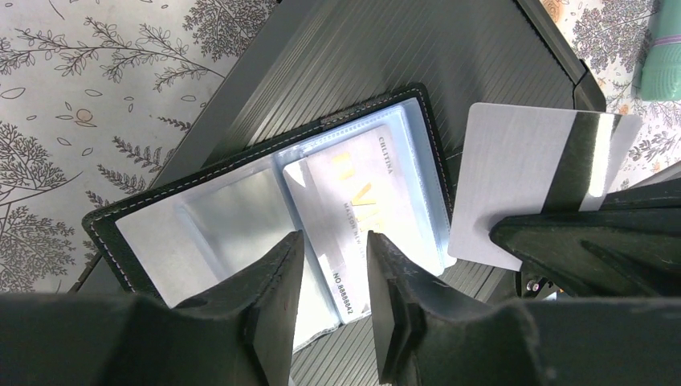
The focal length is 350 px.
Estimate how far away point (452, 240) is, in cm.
17.0
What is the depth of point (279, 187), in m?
0.146
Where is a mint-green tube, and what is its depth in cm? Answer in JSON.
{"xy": [660, 82], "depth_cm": 40.2}
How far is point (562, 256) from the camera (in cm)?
14.4
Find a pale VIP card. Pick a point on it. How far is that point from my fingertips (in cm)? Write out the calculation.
Where the fingertips would meet: pixel (337, 240), depth ≈ 14.9 cm
Pale VIP card: pixel (346, 182), depth ≈ 15.7 cm
Forward = object depth − fingertip depth = 15.7 − 14.9 = 0.8 cm
Right of the fingertips ≈ 0.4 cm
Down from the fingertips ≈ -2.5 cm
Total distance = √(forward² + right² + down²) = √(0.8² + 0.4² + (-2.5)²) = 2.7 cm
